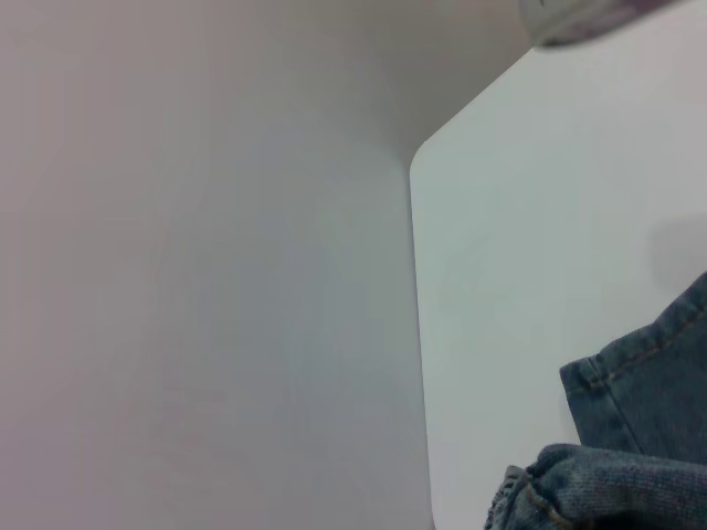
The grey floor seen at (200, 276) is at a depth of 45.5 centimetres.
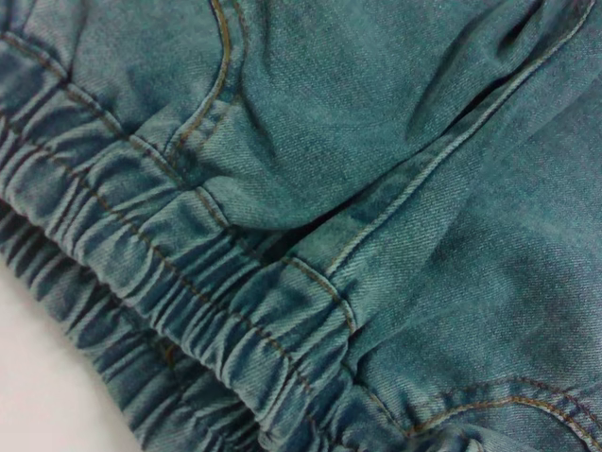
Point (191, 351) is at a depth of 18.5 centimetres.
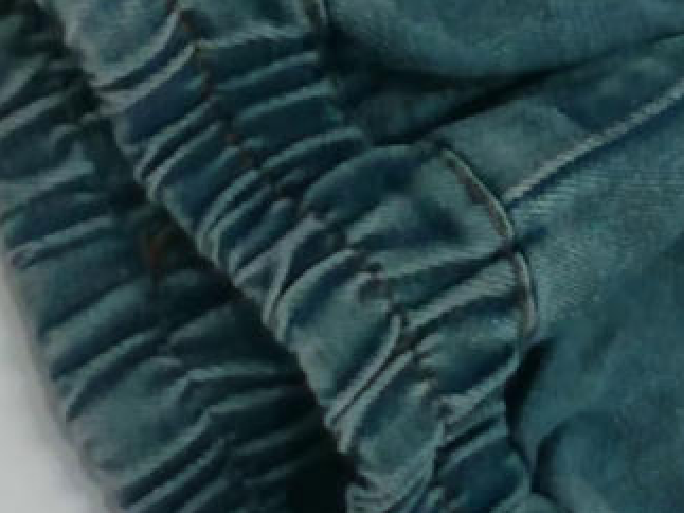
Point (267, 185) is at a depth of 20.4 centimetres.
